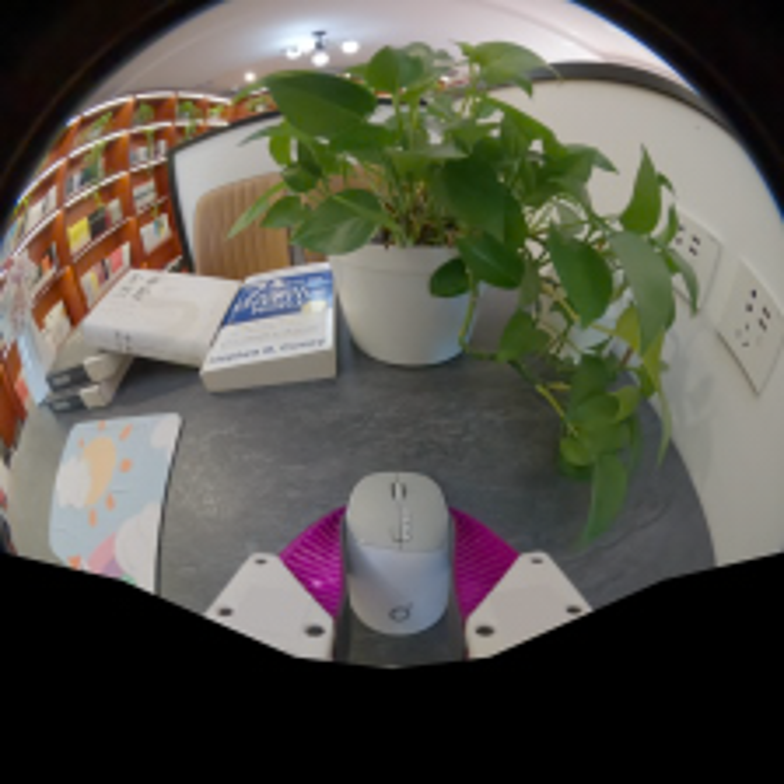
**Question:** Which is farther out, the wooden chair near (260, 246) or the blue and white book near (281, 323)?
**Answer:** The wooden chair

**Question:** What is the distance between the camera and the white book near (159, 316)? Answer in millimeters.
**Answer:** Around 270 millimetres

